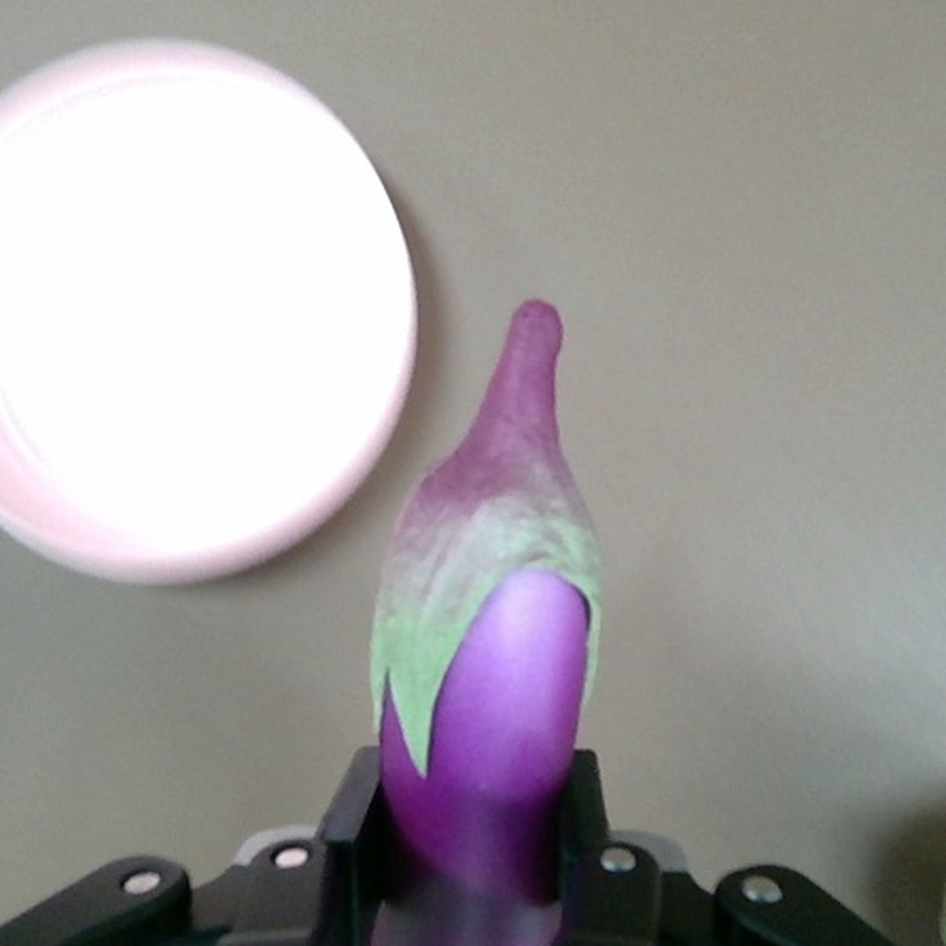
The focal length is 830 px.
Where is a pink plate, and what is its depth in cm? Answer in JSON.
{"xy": [160, 295], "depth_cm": 32.4}
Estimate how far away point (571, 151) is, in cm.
32.9
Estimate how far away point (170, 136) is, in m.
0.325
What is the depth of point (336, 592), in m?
0.328
